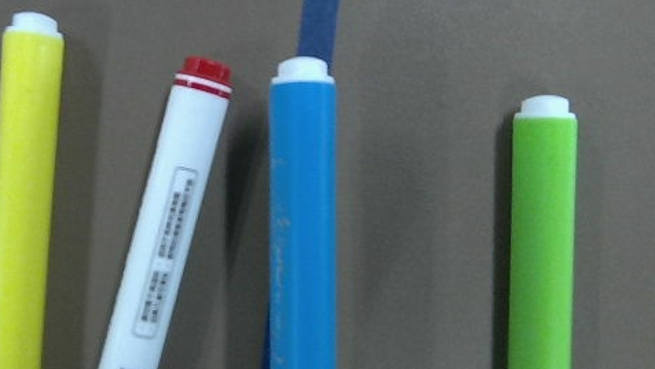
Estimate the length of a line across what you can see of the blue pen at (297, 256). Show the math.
Real size ~ 1.4 cm
Edges: (270, 256), (335, 256)
Size in pixels = 335 - 270 = 65 px
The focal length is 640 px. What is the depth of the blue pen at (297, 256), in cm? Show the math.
Depth = focal length * real size / size in pixels = 640 * 1.4 / 65 = 13.8 cm
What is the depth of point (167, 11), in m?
0.180
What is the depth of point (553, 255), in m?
0.161
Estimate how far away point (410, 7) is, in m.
0.178
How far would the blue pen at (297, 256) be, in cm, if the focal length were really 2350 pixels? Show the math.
Depth = focal length * real size / size in pixels = 2350 * 1.4 / 65 = 50.6 cm
